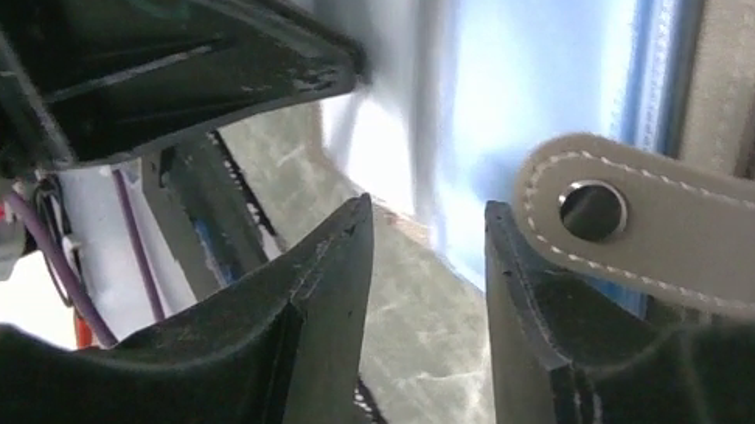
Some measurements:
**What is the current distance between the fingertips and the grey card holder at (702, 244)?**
6.4 centimeters.

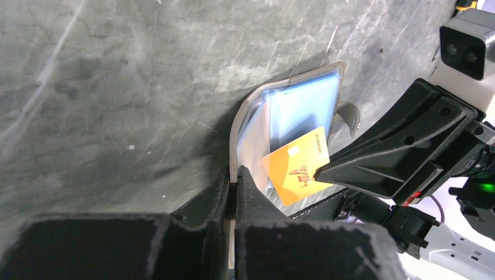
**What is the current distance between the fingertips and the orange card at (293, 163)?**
7.7 centimeters.

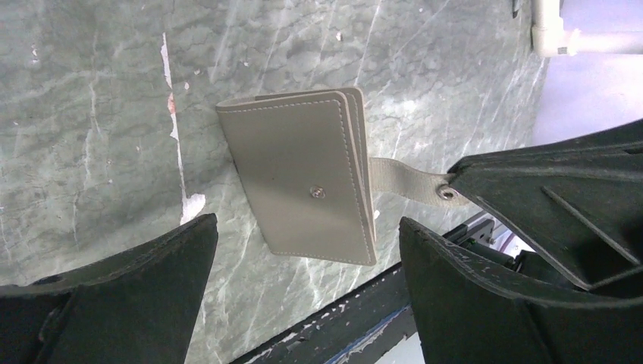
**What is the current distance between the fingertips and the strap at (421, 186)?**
5.8 centimeters.

